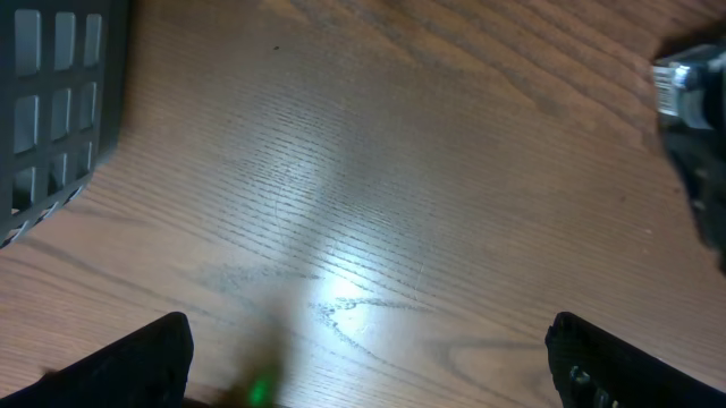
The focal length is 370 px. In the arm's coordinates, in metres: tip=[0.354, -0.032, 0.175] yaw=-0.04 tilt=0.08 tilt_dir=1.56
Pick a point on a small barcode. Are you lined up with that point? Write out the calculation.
Small barcode: at (661, 73)
Going straight down, the gripper lands at: (365, 158)
Error right in the picture ≈ 0.195 m
Error up in the picture ≈ 0.061 m
Picture right, in the arm's axes = (cos(yaw), sin(yaw)) = (cos(-0.04), sin(-0.04)) = (0.999, -0.040)
Picture up, in the arm's axes = (-sin(yaw), cos(yaw)) = (0.040, 0.999)
Move = error right · picture right + error up · picture up = 0.195 · (0.999, -0.040) + 0.061 · (0.040, 0.999) = (0.197, 0.053) m
Goal = tip + move = (0.354, -0.032) + (0.197, 0.053) = (0.551, 0.021) m
Length of the move = √(0.197² + 0.053²) = 0.204 m
Lined up (within 0.02 m)? 0.204 ≥ 0.02, so no
